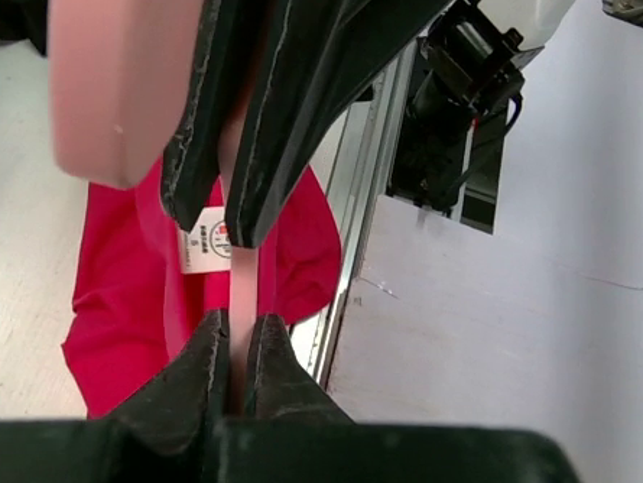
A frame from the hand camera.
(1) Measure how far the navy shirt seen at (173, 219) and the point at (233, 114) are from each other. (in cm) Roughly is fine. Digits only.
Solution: no navy shirt in view
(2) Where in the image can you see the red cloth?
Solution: (120, 315)
